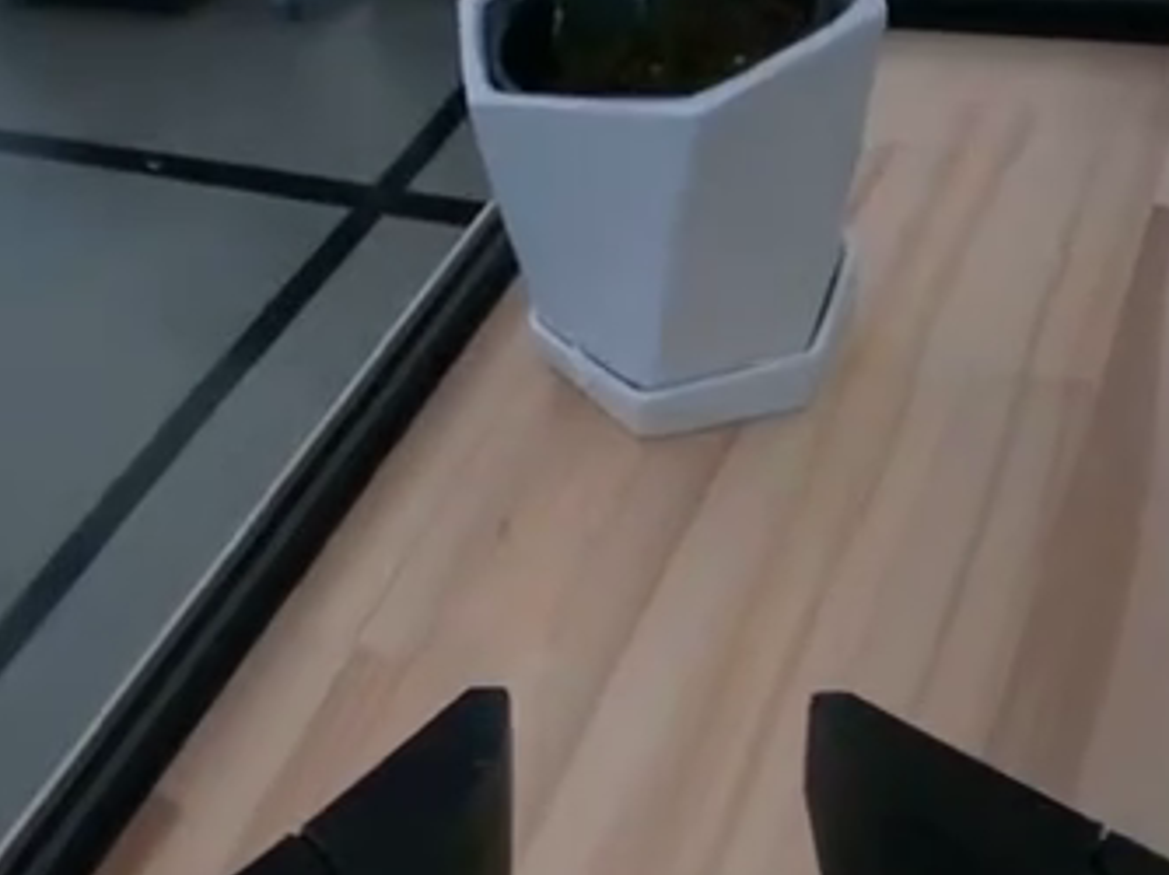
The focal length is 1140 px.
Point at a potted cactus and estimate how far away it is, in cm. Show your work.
Location: (670, 43)
Endpoints: (491, 175), (852, 175)
Span in the image = 852 − 491 = 361 px
Actual span ≈ 11.8 cm
Depth = focal length × actual span ÷ span in the image = 1140 × 11.8 ÷ 361 = 37.3 cm
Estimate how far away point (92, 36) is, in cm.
284.2
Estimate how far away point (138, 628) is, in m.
1.610
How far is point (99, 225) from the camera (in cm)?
230.0
